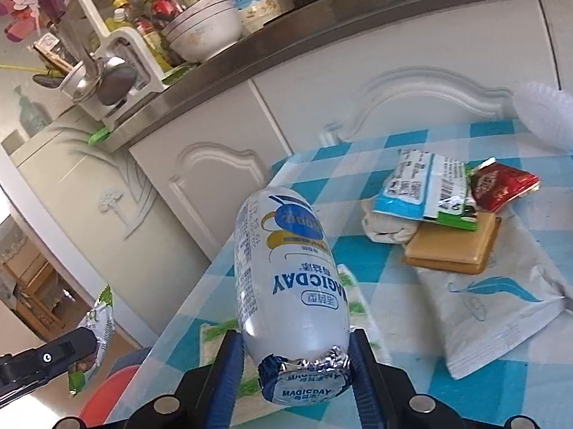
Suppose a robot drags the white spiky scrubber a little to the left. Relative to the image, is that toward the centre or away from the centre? toward the centre
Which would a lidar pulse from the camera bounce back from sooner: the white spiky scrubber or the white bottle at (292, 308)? the white bottle
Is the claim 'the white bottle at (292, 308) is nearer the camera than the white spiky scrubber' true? yes
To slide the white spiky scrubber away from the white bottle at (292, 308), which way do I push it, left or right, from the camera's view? right
